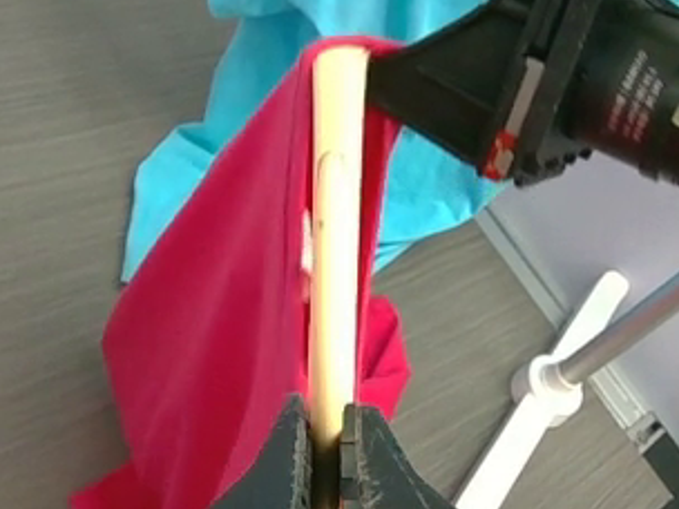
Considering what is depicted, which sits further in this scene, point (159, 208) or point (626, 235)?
point (626, 235)

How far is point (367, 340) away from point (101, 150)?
0.855 ft

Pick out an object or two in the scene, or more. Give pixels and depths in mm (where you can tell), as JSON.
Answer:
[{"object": "red cloth", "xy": [208, 338]}, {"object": "cream bar", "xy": [333, 237], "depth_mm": 136}]

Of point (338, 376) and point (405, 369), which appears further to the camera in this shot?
point (405, 369)

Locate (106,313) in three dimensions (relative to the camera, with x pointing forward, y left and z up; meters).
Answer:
(0.622, 0.165, -0.042)

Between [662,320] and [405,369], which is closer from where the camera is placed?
[662,320]

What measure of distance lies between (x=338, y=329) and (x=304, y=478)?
0.104ft

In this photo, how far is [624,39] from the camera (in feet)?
1.026

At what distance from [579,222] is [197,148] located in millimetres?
396

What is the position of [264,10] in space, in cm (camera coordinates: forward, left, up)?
(60.8, 5.1, 16.6)

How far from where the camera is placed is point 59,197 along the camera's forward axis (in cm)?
66.3

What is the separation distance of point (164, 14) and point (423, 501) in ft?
2.613

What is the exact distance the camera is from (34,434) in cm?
55.1

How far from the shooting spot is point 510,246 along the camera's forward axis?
882mm

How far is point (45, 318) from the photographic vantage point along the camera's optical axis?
60.2 cm

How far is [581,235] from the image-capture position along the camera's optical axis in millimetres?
894

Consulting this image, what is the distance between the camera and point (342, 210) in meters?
0.137

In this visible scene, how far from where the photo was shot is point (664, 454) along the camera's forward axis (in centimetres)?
82.0
